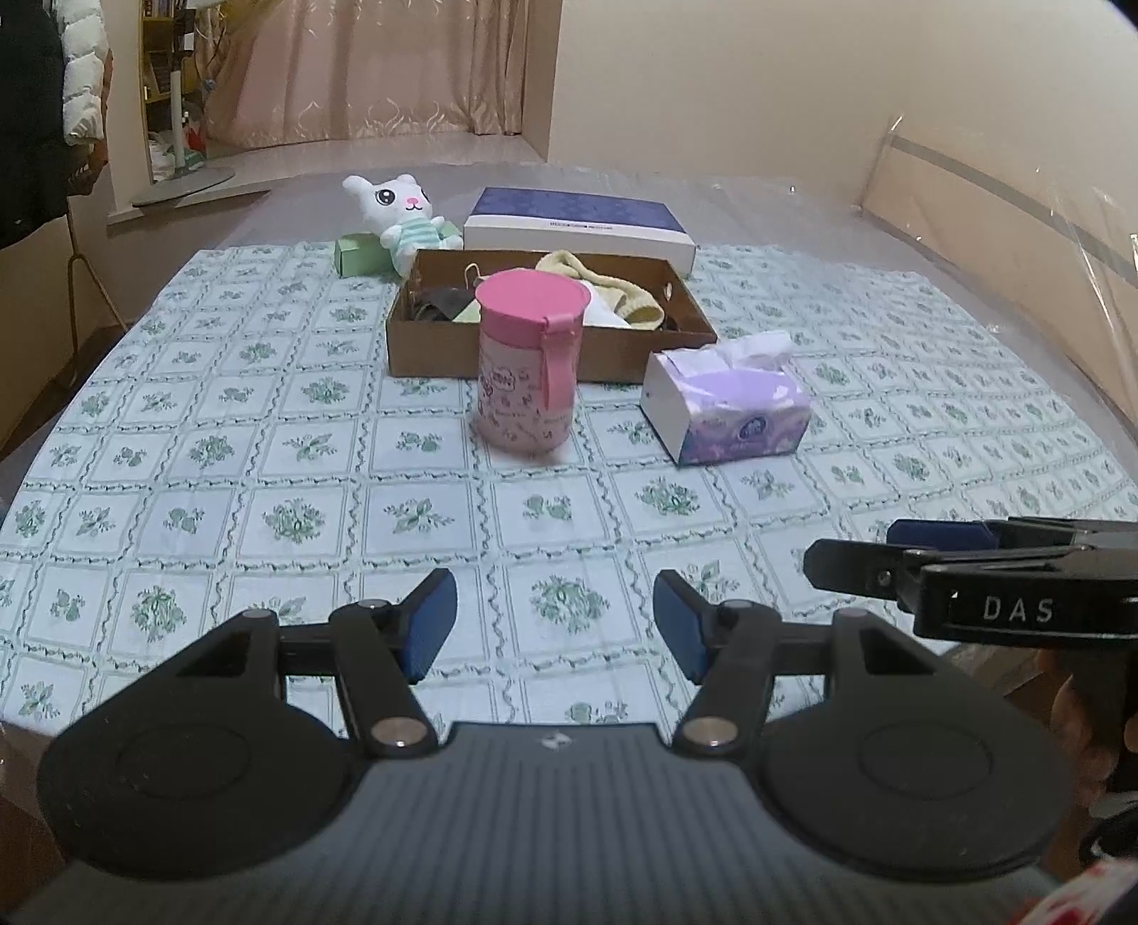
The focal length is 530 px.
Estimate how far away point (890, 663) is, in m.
0.071
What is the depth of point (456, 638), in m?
0.320
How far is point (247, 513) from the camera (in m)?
0.369
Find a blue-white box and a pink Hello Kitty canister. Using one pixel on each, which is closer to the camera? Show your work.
Blue-white box: at (507, 220), depth ≈ 76.8 cm
Pink Hello Kitty canister: at (531, 326), depth ≈ 37.9 cm
Comparison: 37.9 < 76.8
Closer to the camera: pink Hello Kitty canister
